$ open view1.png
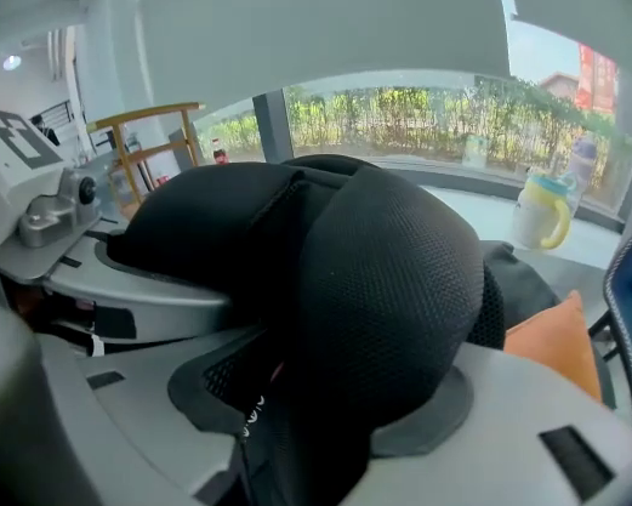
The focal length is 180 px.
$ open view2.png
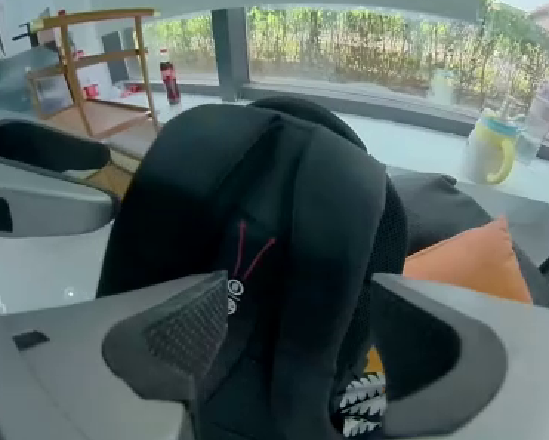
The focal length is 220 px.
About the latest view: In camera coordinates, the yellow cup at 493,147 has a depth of 379 millimetres.
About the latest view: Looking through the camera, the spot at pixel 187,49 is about 917 millimetres away.
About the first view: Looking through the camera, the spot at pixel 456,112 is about 438 millimetres away.
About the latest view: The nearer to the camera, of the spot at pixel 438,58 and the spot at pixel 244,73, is the spot at pixel 438,58.
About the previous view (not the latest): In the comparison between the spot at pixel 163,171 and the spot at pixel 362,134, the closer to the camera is the spot at pixel 362,134.
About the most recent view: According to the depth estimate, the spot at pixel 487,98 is 535 millimetres from the camera.
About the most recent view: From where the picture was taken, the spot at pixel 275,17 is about 646 millimetres away.
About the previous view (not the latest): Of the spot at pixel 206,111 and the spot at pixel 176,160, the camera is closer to the spot at pixel 206,111.
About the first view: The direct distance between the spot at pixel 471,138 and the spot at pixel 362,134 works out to 425 millimetres.
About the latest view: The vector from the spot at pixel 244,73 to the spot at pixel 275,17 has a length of 285 millimetres.
